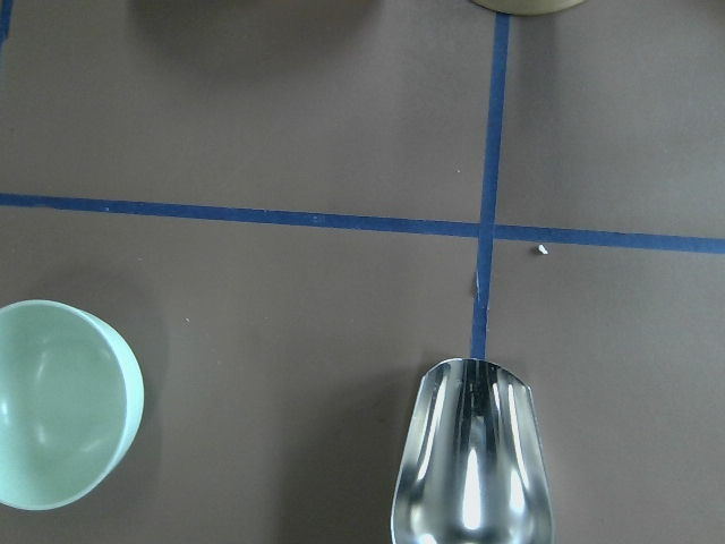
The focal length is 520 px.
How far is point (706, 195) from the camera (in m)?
0.349
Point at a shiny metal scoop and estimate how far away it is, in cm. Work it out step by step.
Pixel: (475, 464)
Edge pixels: (403, 451), (540, 451)
Size in the image = 540 - 403 = 137 px
Actual size ~ 8.8 cm
Depth = focal length * actual size / size in the image = 520 * 8.8 / 137 = 33.4 cm
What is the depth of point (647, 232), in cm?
35.2
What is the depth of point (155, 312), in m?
0.395
